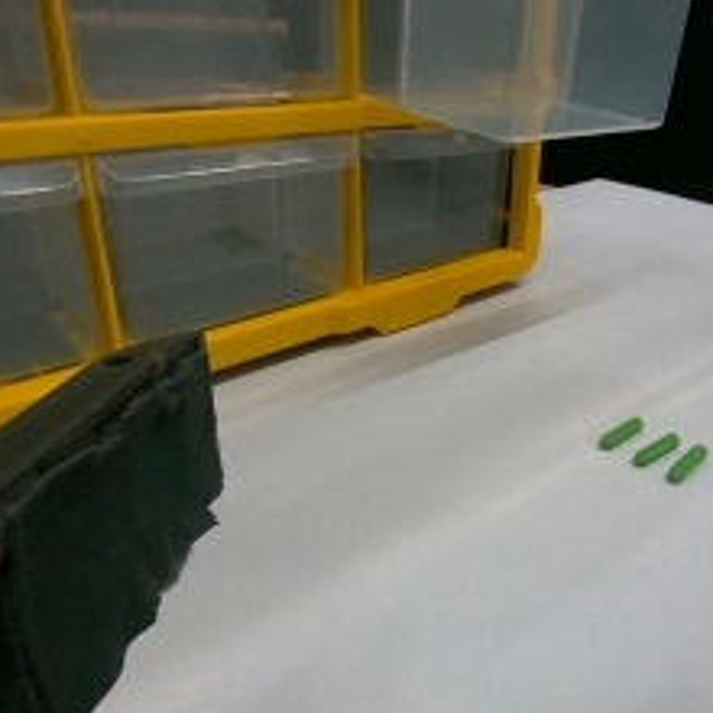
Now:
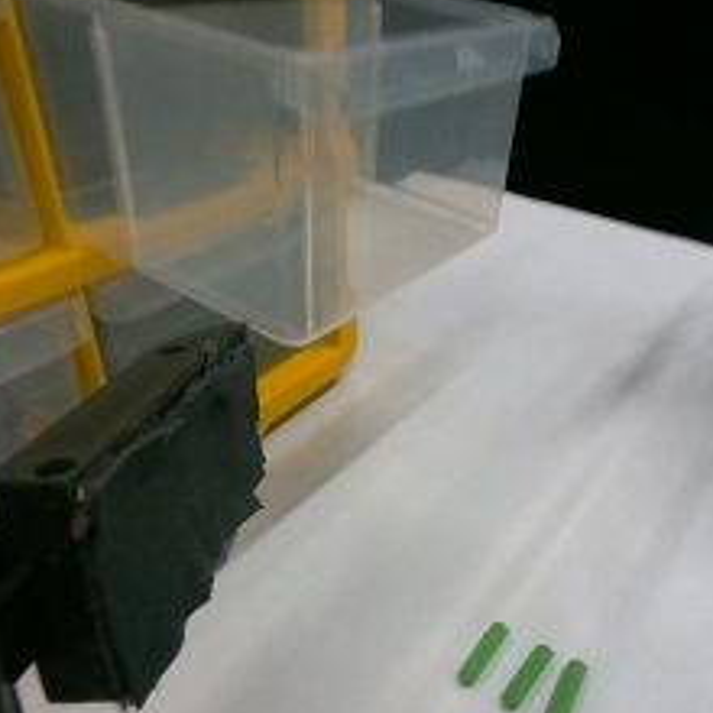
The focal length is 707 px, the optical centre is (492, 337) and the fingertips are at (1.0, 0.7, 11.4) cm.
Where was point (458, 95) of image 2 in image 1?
out of view
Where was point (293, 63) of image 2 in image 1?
out of view
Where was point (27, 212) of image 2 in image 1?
[336, 69]
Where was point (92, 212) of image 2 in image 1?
[377, 78]
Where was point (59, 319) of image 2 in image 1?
[344, 146]
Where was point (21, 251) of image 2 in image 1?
[327, 95]
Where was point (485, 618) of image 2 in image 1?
[624, 418]
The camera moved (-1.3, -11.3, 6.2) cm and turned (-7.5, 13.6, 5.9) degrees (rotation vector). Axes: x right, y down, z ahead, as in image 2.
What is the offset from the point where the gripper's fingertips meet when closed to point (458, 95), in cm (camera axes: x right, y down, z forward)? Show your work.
Same point in image 1: out of view, so can't triangulate
Depth by eye ≈ 21.4 cm
Right of the camera = (x − centre x) × depth ÷ focal length = (458 − 492) × 21.4 ÷ 707 = -1.0 cm
Down from the camera = (y − centre y) × depth ÷ focal length = (95 − 337) × 21.4 ÷ 707 = -7.3 cm
Offset = (right, down, depth) − fingertips = (-1.0, -7.3, 21.4) − (1.0, 0.7, 11.4) = (-2.0, -8.0, 10.0) cm
Between the fingers? no
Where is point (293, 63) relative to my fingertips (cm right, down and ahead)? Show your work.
Same point in image 1: out of view, so can't triangulate
Depth by eye ≈ 15.3 cm
Right of the camera = (x − centre x) × depth ÷ focal length = (293 − 492) × 15.3 ÷ 707 = -4.3 cm
Down from the camera = (y − centre y) × depth ÷ focal length = (63 − 337) × 15.3 ÷ 707 = -5.9 cm
Offset = (right, down, depth) − fingertips = (-4.3, -5.9, 15.3) − (1.0, 0.7, 11.4) = (-5.3, -6.6, 3.9) cm
Between the fingers? no
